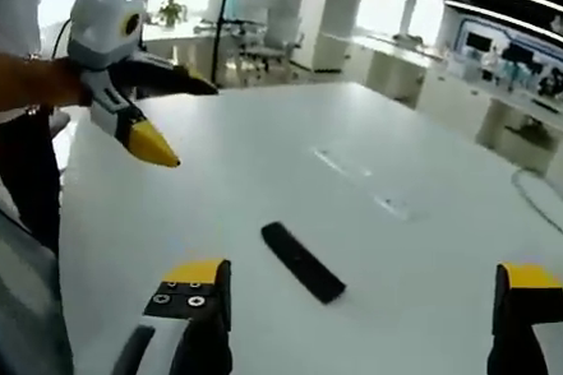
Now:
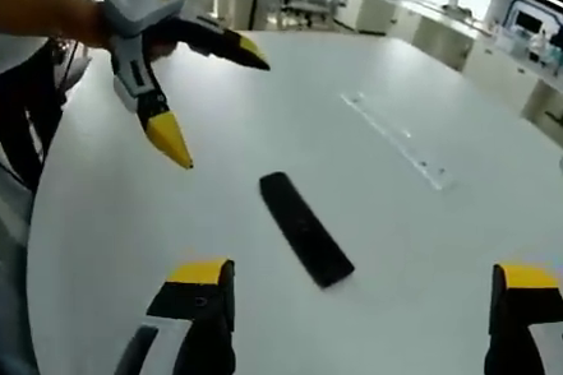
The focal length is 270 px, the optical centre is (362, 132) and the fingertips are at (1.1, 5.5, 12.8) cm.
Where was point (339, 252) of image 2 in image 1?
[330, 274]
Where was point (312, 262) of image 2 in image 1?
[312, 285]
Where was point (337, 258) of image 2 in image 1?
[330, 279]
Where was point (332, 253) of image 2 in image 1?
[325, 275]
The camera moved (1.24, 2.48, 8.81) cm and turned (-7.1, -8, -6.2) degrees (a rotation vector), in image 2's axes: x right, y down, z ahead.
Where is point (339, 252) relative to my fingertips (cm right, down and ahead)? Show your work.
Same point in image 1: (330, 274)
Lens distortion: too large to triangulate
Estimated depth ~ 25.2 cm
Right of the camera ~ -2.3 cm
Down from the camera ~ 12.0 cm
Offset = (right, down, depth) - fingertips = (-2.3, 12.0, 25.2) - (1.1, 5.5, 12.8) = (-3.4, 6.5, 12.4) cm
Would the fingertips close on that exact spot? no
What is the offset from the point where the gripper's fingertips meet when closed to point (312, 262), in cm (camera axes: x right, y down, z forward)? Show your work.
Same point in image 1: (312, 285)
Lens distortion: too large to triangulate
Estimated depth ~ 23.5 cm
Right of the camera ~ -4.8 cm
Down from the camera ~ 12.4 cm
Offset = (right, down, depth) - fingertips = (-4.8, 12.4, 23.5) - (1.1, 5.5, 12.8) = (-5.9, 6.9, 10.7) cm
Would the fingertips close on that exact spot? no
